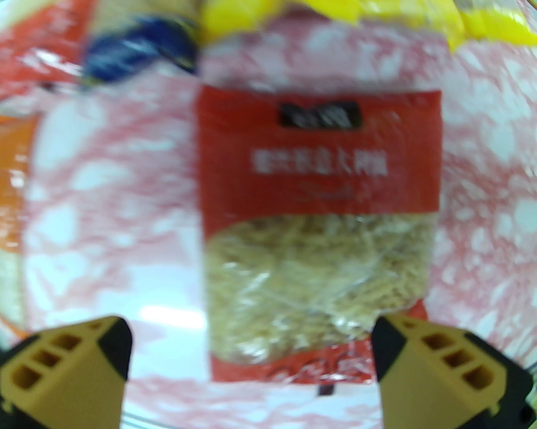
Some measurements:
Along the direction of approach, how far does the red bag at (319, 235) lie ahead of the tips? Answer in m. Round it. 0.06 m
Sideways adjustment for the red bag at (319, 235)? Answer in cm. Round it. right 3 cm
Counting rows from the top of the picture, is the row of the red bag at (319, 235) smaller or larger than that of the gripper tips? smaller
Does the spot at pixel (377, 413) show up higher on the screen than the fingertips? no
